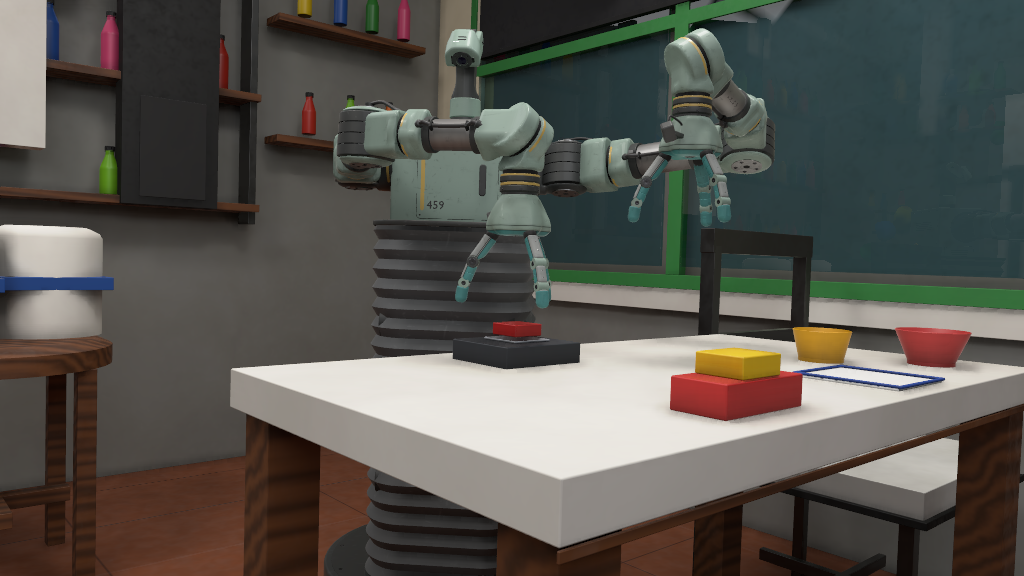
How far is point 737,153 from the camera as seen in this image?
1.364 meters

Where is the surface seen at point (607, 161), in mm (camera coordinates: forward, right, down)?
(1512, 187, -247)

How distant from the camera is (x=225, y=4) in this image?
320.9 centimetres

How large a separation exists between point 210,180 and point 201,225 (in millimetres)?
251

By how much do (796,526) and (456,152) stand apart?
4.865ft

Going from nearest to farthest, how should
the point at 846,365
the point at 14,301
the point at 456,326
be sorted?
the point at 846,365 → the point at 456,326 → the point at 14,301

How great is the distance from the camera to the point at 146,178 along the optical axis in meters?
2.863

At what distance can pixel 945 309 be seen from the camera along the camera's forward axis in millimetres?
2128

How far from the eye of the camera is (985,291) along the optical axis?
6.710 feet

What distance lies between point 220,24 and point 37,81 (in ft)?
2.625

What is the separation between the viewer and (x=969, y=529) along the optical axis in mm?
1245

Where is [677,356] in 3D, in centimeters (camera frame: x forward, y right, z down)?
(126.0, 26.9, 11.2)

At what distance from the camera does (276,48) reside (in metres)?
3.362

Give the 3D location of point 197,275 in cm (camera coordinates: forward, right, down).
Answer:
(318.8, -129.6, -5.2)

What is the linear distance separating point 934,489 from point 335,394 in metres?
1.244

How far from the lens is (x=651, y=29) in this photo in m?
2.896

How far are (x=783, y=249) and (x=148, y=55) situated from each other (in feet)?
7.671

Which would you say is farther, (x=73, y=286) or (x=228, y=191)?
(x=228, y=191)

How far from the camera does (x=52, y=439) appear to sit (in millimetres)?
2277

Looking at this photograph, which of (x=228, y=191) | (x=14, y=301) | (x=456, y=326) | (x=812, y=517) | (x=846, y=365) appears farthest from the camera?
(x=228, y=191)

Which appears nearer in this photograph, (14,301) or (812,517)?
(14,301)

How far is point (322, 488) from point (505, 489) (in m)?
2.529

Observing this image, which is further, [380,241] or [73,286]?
[73,286]
